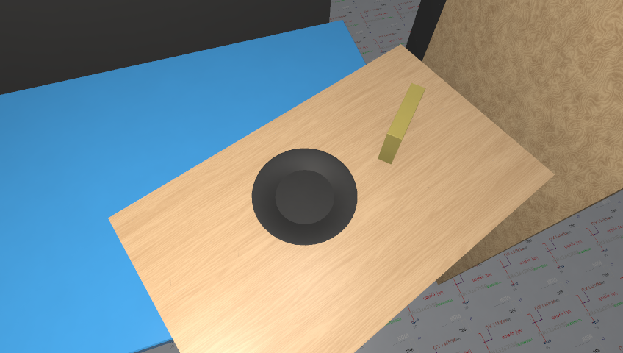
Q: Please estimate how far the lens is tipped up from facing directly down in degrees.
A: 27°
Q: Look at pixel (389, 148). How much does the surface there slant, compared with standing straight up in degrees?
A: 0°
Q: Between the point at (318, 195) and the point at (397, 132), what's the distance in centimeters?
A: 17.1 cm
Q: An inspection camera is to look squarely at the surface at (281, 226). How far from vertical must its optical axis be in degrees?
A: 15°
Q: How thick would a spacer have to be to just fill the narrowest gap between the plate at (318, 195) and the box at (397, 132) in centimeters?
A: 6.5 cm
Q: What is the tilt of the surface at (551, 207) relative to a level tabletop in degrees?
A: 90°
